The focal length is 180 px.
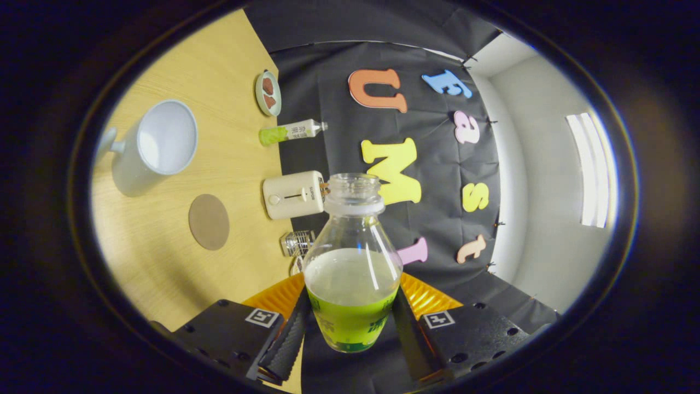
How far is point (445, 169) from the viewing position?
0.84 meters

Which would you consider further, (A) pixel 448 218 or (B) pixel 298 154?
(A) pixel 448 218

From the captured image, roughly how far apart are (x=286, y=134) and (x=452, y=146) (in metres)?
0.84

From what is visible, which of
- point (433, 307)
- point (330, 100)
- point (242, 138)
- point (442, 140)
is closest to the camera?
point (433, 307)

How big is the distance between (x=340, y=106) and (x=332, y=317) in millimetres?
821

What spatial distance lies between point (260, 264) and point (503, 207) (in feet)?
5.02

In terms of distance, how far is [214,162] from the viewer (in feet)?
0.88

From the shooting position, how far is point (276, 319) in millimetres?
63

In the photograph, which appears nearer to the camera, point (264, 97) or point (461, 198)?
point (264, 97)

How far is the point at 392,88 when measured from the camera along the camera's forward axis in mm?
704

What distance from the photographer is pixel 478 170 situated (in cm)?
88.7

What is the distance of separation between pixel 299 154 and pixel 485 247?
4.594ft

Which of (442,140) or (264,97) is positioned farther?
(442,140)

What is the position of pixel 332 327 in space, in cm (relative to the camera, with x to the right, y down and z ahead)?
(-1.8, 11.3, 10.1)

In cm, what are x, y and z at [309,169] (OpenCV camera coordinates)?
(-18.9, -14.8, 71.1)

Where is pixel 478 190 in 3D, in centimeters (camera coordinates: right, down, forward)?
(77.8, -7.4, 91.4)

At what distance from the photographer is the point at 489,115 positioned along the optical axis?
32.88 inches

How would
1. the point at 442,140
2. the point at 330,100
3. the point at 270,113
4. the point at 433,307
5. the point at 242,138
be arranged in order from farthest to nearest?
the point at 442,140, the point at 330,100, the point at 270,113, the point at 242,138, the point at 433,307

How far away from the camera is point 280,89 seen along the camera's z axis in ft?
1.96

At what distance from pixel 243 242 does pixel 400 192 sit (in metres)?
0.69

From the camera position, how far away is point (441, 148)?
81.9cm

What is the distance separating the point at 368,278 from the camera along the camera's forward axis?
92 mm

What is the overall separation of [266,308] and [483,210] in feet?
4.16
